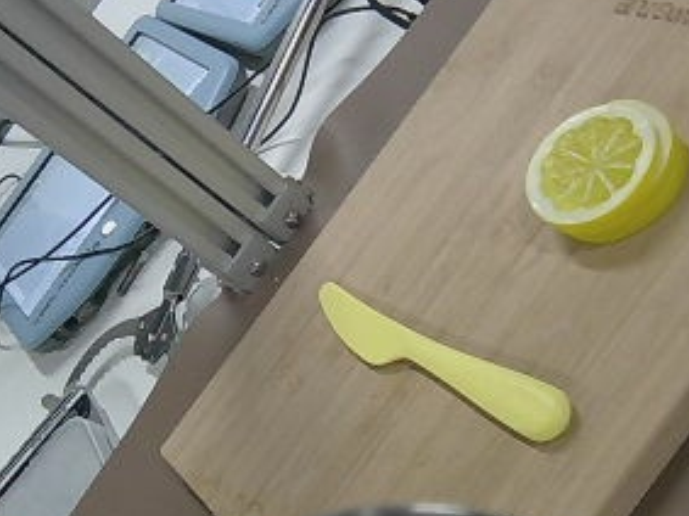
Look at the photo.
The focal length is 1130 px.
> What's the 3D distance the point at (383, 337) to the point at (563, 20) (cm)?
approximately 17.9 cm
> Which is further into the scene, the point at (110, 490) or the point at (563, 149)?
the point at (110, 490)
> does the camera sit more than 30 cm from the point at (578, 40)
yep
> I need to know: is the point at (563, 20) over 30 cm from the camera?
yep
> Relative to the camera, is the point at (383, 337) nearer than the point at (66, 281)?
yep
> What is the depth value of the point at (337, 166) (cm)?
approximately 63.2 cm
